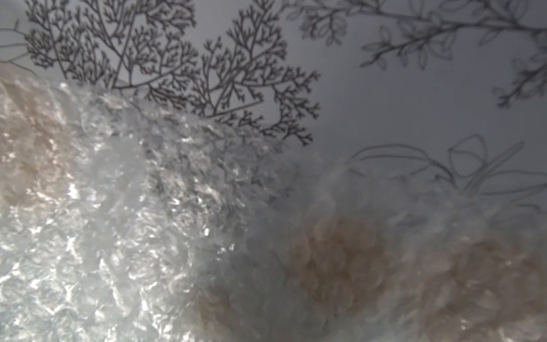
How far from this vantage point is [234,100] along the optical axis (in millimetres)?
90

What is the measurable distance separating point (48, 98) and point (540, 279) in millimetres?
142

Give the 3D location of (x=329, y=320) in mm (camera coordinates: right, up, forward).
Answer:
(17, -43, 102)

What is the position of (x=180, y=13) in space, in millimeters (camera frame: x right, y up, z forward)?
(-23, 36, 86)

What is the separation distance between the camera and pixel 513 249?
92 millimetres

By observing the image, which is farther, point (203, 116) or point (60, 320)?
point (60, 320)

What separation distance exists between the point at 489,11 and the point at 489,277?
6.2cm

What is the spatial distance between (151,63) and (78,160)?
0.036 m

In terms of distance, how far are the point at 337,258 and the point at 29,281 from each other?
4.11 inches

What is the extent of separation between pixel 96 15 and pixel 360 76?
69 mm

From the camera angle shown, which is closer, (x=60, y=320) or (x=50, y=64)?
(x=50, y=64)

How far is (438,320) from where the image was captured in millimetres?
99

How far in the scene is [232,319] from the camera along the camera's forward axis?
4.14 inches

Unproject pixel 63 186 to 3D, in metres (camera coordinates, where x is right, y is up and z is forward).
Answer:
(-0.065, -0.005, 0.100)

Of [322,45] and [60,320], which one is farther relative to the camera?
[60,320]

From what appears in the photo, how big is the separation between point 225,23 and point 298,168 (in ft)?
0.127

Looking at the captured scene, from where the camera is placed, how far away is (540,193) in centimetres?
8.9

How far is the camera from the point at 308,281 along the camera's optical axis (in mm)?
100

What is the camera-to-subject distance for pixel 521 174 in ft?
0.289

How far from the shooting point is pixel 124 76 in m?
0.091

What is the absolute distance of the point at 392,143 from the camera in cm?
8.9
